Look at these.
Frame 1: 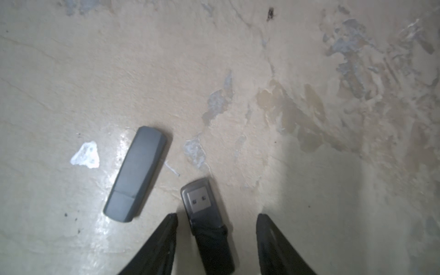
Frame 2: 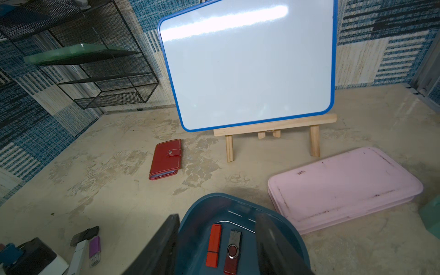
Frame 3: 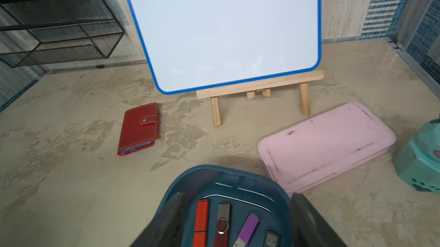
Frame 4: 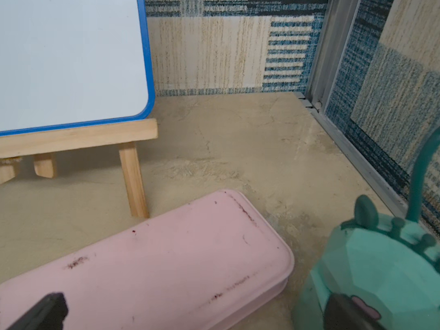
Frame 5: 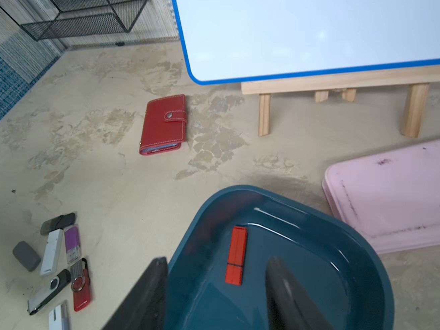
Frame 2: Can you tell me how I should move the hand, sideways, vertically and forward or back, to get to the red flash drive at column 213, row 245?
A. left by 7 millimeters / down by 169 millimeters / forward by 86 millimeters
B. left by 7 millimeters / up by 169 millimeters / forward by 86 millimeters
A. left by 7 millimeters / down by 169 millimeters / forward by 86 millimeters
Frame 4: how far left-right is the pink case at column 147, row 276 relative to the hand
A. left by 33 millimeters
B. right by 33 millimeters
A. left by 33 millimeters
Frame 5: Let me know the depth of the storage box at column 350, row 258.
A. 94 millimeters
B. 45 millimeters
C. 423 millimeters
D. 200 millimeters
D. 200 millimeters
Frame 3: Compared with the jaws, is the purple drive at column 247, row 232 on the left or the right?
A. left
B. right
B. right
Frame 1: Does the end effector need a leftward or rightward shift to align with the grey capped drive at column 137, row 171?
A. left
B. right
A. left
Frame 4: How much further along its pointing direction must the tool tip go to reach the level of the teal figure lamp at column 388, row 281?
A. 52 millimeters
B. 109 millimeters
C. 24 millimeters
C. 24 millimeters
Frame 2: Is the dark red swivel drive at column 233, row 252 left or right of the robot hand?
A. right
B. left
A. right
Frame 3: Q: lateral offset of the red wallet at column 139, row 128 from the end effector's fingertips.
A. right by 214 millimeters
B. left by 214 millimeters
B. left by 214 millimeters
